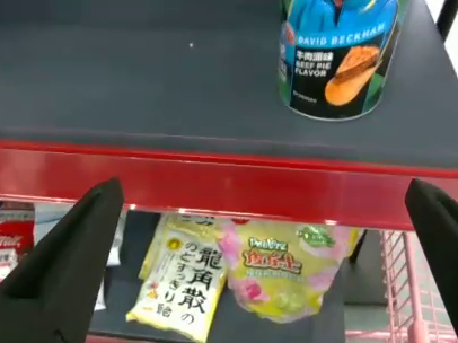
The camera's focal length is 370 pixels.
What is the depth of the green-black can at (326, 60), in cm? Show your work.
True size ≈ 5.9 cm
Edge pixels: (280, 60), (388, 60)
Size in the image = 388 - 280 = 108 px
Depth = focal length × true size / size in the image = 370 × 5.9 / 108 = 20.2 cm
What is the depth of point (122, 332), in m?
0.571
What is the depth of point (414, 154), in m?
0.205
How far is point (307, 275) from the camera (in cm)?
48.3
